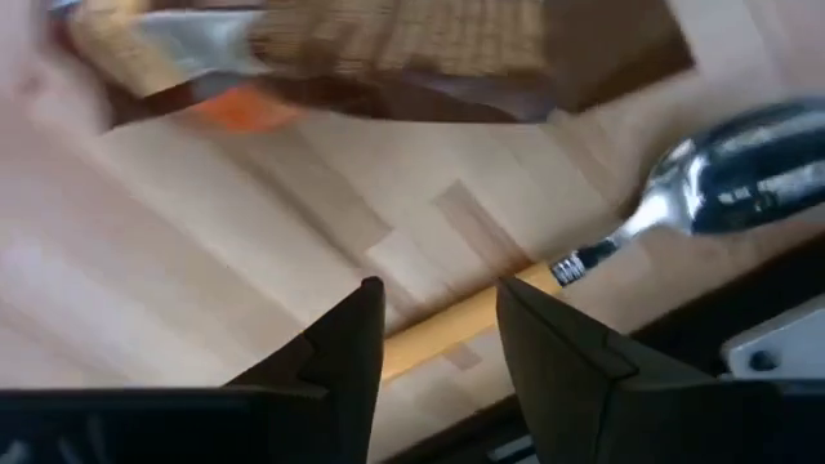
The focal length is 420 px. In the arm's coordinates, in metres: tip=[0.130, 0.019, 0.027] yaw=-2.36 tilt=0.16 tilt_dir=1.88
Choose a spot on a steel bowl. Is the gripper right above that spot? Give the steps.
Steel bowl: pixel (741, 168)
Spot straight below the gripper: (450, 227)
Error right in the picture ≈ 0.079 m
Error up in the picture ≈ 0.029 m
Picture right, in the arm's axes = (cos(yaw), sin(yaw)) = (cos(-2.36), sin(-2.36)) = (-0.710, -0.704)
Picture up, in the arm's axes = (-sin(yaw), cos(yaw)) = (0.704, -0.710)
Move = error right × picture right + error up × picture up = 0.079 × (-0.710, -0.704) + 0.029 × (0.704, -0.710) = (-0.036, -0.076) m
Goal = tip + move = (0.130, 0.019) + (-0.036, -0.076) = (0.094, -0.057) m
Length of the move = √((-0.036)² + (-0.076)²) = 0.084 m
Lined up (within 0.02 m)? 0.084 ≥ 0.02, so no
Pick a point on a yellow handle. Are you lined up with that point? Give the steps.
Yellow handle: pixel (450, 328)
Spot straight below the gripper: (450, 227)
Error right in the picture ≈ 0.003 m
Error up in the picture ≈ -0.040 m
Picture right, in the arm's axes = (cos(yaw), sin(yaw)) = (cos(-2.36), sin(-2.36)) = (-0.710, -0.704)
Picture up, in the arm's axes = (-sin(yaw), cos(yaw)) = (0.704, -0.710)
Move = error right × picture right + error up × picture up = 0.003 × (-0.710, -0.704) + (-0.040) × (0.704, -0.710) = (-0.030, 0.026) m
Goal = tip + move = (0.130, 0.019) + (-0.030, 0.026) = (0.100, 0.045) m
Length of the move = √((-0.030)² + 0.026²) = 0.040 m
Lined up (within 0.02 m)? 0.040 ≥ 0.02, so no
